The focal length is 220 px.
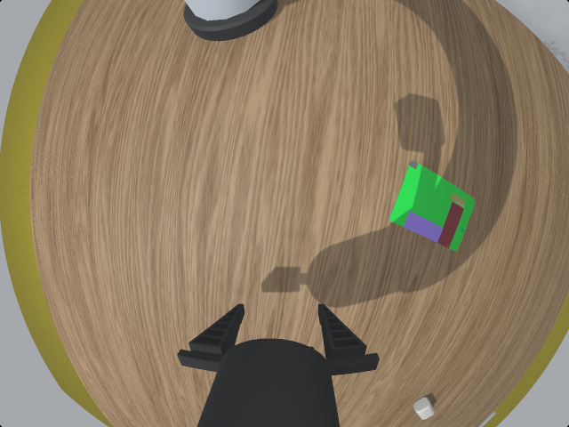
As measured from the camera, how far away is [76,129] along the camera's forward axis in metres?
0.173

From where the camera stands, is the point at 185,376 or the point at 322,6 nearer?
the point at 322,6

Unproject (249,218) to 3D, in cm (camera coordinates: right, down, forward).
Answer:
(-2.8, 0.4, 17.2)

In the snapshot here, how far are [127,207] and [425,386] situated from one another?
1.390 feet

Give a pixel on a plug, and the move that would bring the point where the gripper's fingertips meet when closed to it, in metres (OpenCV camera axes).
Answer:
(423,407), offset (0.196, 0.199, 0.023)

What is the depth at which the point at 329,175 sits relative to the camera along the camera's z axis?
0.537ft

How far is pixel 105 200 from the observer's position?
181mm

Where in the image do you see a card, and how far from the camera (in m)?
(432, 206), 0.160 m

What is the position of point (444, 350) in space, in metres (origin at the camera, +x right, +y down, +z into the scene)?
(0.193, 0.165, 0.180)

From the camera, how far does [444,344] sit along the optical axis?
0.588 ft

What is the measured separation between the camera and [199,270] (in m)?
0.182

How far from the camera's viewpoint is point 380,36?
5.57 inches

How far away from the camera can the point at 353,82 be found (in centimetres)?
15.1

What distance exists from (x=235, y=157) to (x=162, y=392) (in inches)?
14.06

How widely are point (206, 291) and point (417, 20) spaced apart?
0.342 metres

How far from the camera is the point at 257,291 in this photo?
0.594ft

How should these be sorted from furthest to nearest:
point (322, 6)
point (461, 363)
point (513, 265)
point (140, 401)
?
1. point (140, 401)
2. point (461, 363)
3. point (513, 265)
4. point (322, 6)

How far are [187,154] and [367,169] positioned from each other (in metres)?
0.147

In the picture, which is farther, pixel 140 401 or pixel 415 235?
pixel 140 401
